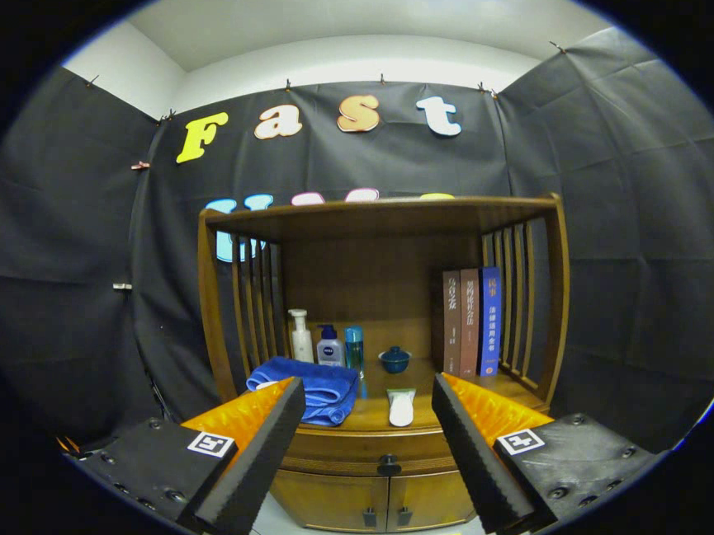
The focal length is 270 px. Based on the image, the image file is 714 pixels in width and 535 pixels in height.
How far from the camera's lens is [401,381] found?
53.1 centimetres

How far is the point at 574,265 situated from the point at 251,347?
1028 mm

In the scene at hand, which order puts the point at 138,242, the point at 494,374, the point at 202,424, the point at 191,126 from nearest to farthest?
the point at 202,424, the point at 494,374, the point at 138,242, the point at 191,126

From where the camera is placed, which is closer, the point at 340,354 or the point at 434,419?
the point at 434,419

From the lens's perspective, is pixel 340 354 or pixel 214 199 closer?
pixel 340 354

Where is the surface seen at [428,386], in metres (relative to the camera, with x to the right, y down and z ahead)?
(0.145, 0.280, 0.492)

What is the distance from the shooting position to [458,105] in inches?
43.23

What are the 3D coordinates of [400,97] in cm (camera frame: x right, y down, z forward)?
(21.1, -100.1, 111.1)

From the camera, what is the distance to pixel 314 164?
3.541ft

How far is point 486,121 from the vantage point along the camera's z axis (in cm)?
107.4

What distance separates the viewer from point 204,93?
3.789 ft

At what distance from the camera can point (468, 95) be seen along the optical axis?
1114mm

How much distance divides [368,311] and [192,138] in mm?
1346

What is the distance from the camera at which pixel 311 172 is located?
1.07 metres

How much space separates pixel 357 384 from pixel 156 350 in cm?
109.3

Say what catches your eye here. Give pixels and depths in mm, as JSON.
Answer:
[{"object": "dark blue-labelled pump bottle", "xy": [329, 347], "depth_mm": 584}, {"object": "closed brown wooden drawer", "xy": [362, 448], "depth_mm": 341}, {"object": "folded blue towel", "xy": [313, 387], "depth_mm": 402}, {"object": "small blue lidded cup", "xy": [394, 359], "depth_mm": 558}, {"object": "small white tube", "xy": [401, 407], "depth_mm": 375}]

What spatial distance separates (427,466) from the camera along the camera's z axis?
336 millimetres

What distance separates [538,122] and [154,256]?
6.274ft
